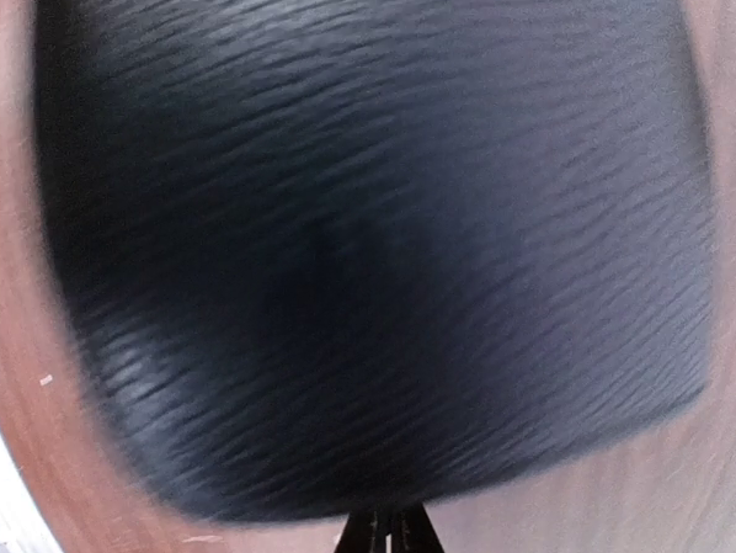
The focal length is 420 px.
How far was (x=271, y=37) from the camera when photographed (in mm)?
77

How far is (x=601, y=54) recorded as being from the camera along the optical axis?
6.7cm

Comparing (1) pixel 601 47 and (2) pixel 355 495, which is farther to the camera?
(2) pixel 355 495

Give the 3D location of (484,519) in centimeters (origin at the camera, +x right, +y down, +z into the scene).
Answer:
(3.0, 6.4, 9.5)

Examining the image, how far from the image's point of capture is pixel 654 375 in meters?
0.078

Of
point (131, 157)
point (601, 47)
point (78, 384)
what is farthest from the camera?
point (78, 384)

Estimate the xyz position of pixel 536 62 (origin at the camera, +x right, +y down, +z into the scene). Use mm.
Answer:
(33, -42, 70)

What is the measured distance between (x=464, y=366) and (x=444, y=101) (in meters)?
0.054

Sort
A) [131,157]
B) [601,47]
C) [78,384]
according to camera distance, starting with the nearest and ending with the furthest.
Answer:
[601,47]
[131,157]
[78,384]

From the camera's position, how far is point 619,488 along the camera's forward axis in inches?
3.37

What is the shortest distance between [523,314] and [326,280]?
41 millimetres

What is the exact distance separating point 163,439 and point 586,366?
117 mm

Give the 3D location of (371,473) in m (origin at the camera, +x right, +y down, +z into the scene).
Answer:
(0.001, 0.049, 0.096)

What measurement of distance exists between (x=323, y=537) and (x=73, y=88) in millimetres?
147

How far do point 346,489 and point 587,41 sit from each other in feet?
0.390

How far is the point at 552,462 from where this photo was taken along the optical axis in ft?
0.287

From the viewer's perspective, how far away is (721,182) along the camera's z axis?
0.213ft

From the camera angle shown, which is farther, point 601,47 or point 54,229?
point 54,229

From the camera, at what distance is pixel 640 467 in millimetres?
83

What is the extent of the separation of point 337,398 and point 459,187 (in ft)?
0.173

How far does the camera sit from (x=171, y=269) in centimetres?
9.3

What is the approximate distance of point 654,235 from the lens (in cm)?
7.3

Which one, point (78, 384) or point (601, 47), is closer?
point (601, 47)
